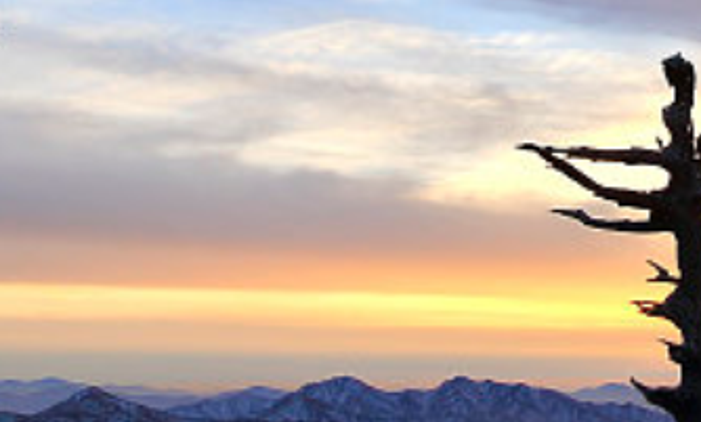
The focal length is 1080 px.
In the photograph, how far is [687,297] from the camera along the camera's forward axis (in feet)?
44.7

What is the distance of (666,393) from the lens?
13.1 metres

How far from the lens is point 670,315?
1358cm

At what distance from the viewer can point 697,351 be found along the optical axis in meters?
13.3

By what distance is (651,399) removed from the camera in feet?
42.2
